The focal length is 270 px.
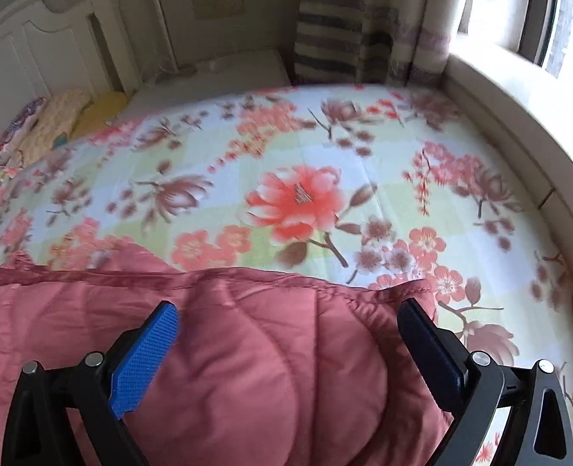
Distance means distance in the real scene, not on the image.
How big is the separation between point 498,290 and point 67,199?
0.432m

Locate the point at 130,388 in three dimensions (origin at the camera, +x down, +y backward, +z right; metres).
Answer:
(0.050, -0.063, -0.050)

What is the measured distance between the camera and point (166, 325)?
0.328 feet

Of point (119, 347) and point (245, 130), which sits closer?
point (119, 347)

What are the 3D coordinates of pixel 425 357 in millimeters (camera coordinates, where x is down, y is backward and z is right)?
(46, -81, 51)

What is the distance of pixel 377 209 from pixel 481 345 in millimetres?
127

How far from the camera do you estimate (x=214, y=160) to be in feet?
0.783

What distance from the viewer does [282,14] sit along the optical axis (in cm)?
71.7

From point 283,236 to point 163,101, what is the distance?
705mm

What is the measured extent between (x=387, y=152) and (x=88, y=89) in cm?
115.5

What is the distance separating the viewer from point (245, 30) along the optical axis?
0.751 m

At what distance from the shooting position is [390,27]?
14.54 inches

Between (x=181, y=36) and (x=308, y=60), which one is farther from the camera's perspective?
(x=181, y=36)

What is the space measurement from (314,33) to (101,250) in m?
0.682

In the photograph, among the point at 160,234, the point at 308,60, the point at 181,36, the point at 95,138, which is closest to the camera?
the point at 160,234

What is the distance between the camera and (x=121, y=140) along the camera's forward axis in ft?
0.926

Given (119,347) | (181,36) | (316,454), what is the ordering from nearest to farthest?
(119,347), (316,454), (181,36)

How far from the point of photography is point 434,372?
0.072m

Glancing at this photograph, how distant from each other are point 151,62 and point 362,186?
1005 mm

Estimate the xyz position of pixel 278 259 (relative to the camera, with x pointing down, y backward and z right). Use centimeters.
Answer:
(1.8, -17.7, -0.5)

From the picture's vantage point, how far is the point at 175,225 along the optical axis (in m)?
0.199

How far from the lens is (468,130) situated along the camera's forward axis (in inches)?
9.84

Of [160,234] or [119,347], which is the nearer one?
[119,347]
